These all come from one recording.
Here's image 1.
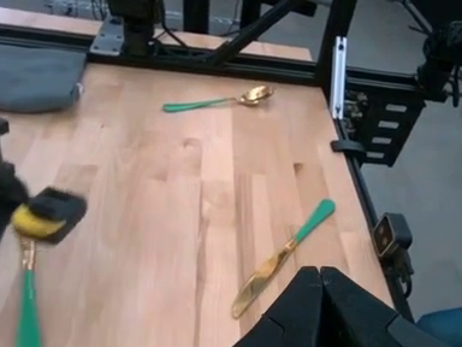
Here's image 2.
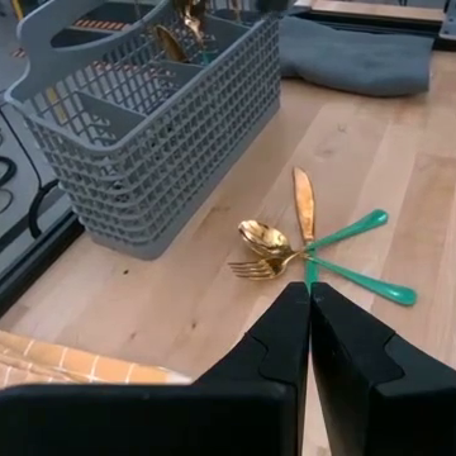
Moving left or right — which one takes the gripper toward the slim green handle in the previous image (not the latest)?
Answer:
right
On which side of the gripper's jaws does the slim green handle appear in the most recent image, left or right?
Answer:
right
